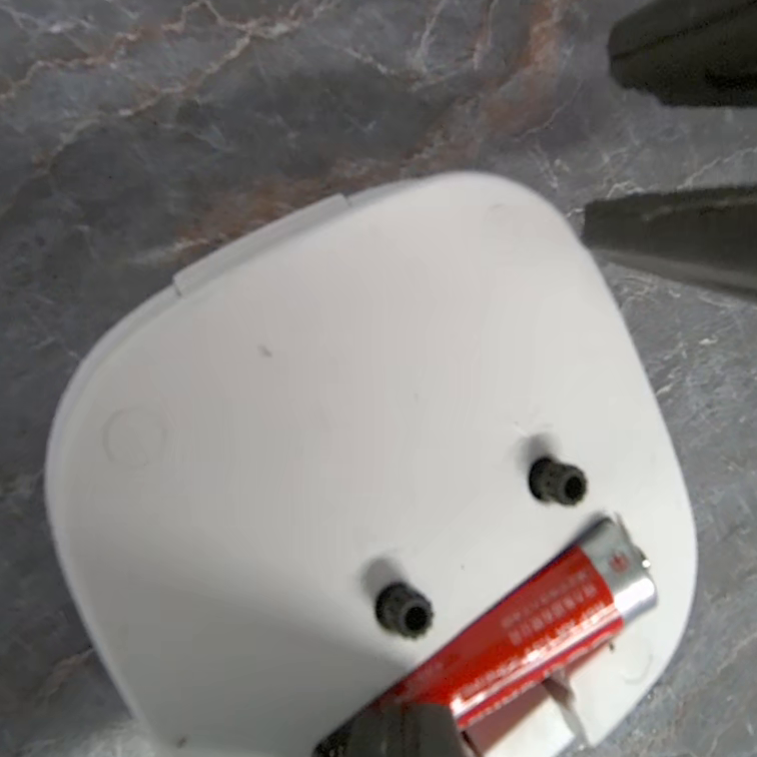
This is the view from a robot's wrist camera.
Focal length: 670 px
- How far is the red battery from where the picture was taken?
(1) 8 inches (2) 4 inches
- 2
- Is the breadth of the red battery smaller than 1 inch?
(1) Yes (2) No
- 1
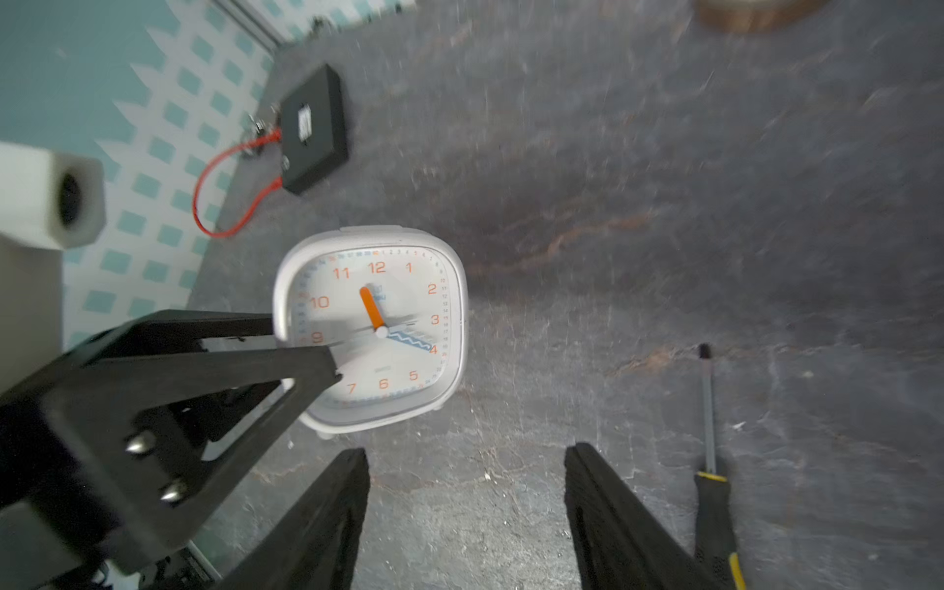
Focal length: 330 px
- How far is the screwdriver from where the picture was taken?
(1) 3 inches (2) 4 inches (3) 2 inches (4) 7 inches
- 4
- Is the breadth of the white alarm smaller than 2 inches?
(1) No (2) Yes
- 1
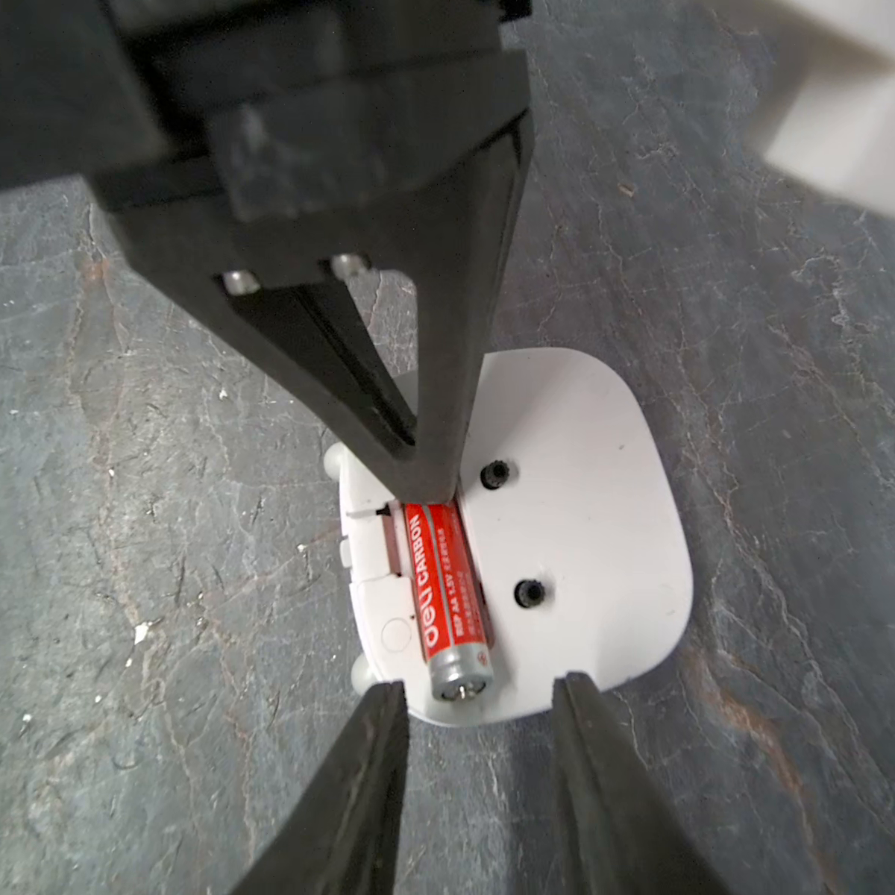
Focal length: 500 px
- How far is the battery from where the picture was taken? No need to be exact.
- 5 inches
